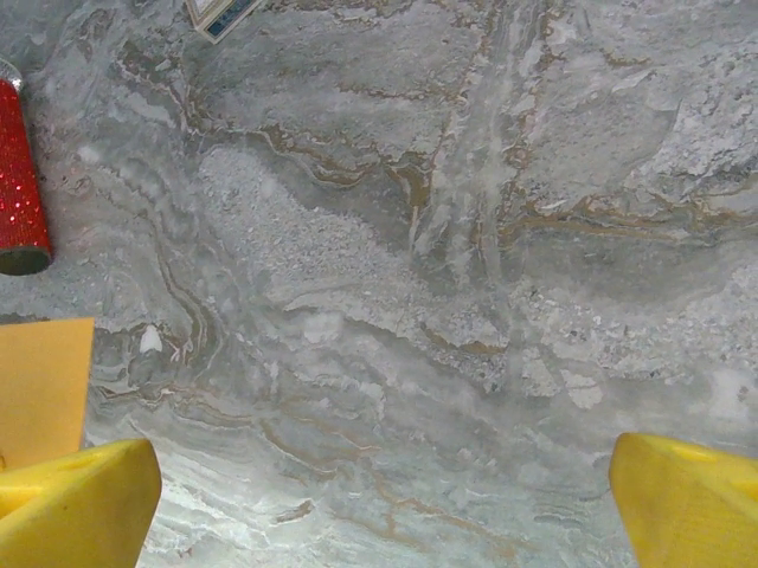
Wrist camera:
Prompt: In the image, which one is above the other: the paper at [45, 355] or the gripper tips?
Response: the paper at [45, 355]

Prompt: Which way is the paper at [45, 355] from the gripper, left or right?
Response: left

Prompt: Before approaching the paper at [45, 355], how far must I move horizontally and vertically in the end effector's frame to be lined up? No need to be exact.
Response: 25cm left, 12cm down

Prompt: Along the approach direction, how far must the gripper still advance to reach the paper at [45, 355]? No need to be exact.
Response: 22cm

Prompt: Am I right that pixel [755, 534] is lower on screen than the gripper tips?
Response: yes

